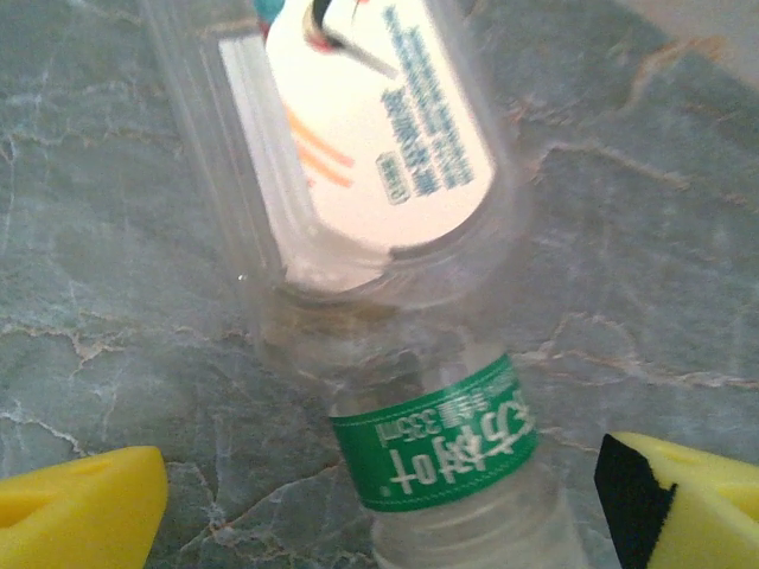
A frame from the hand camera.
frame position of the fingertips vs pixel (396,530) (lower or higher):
higher
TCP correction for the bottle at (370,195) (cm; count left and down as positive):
(0.2, -5.3)
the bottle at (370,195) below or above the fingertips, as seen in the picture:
above
